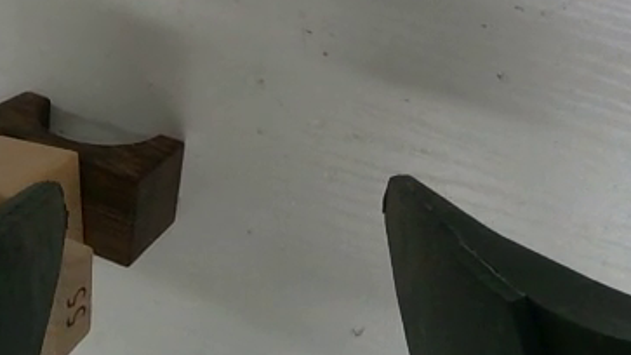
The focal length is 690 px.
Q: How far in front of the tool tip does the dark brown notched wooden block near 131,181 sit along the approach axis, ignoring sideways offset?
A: 2.3 cm forward.
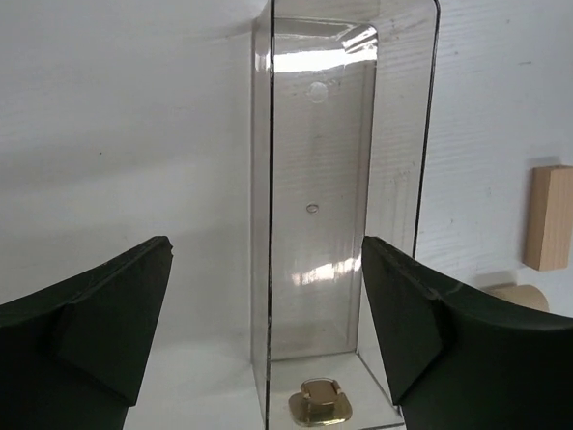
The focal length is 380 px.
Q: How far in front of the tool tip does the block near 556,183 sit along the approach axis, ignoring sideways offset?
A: 9.1 cm forward.
